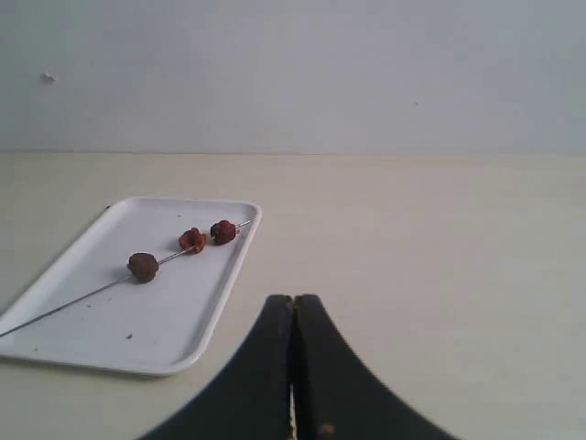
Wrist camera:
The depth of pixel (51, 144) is 753 millimetres.
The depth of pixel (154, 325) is 404 millimetres.
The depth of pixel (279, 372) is 80 millimetres.
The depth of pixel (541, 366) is 352 millimetres.
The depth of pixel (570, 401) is 326 millimetres.
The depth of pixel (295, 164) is 684 millimetres.
